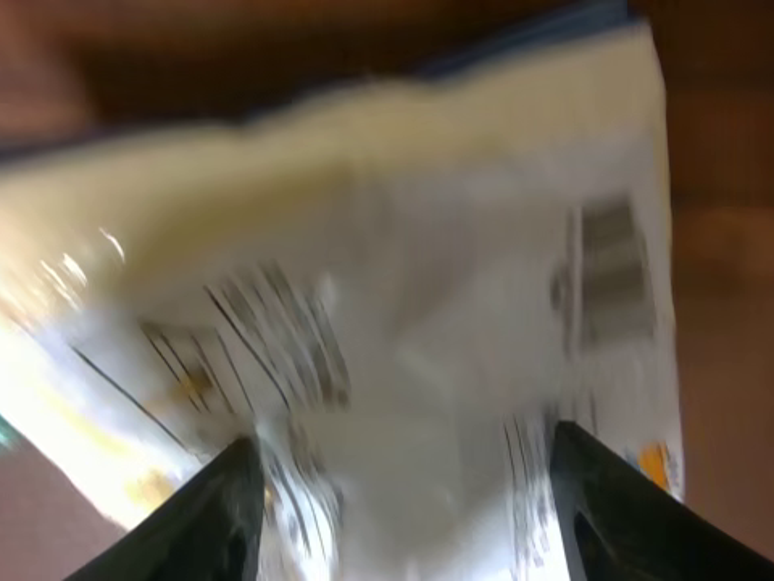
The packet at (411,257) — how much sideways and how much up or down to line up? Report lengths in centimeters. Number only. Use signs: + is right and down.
(+0.4, -3.7)
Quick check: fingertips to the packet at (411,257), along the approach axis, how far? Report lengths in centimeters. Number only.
1.6
